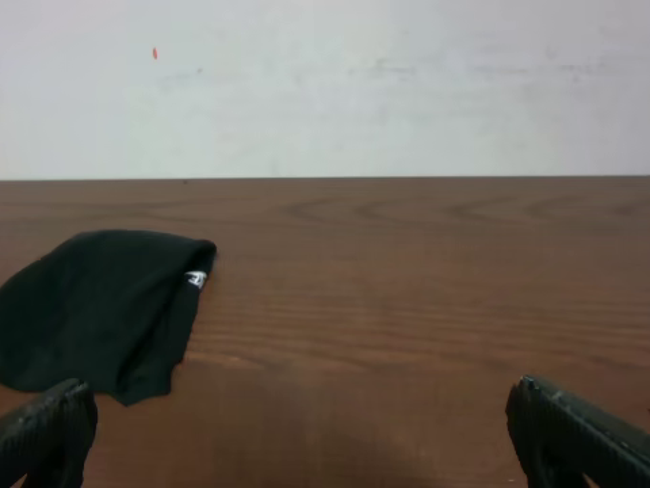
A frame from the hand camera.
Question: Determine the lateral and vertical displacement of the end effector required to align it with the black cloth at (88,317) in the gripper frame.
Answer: Left by 6.3 inches / down by 4.7 inches.

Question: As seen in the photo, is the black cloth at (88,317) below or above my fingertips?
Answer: Above.

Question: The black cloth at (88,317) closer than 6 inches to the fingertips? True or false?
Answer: False.

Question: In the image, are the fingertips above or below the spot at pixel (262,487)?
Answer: Above.

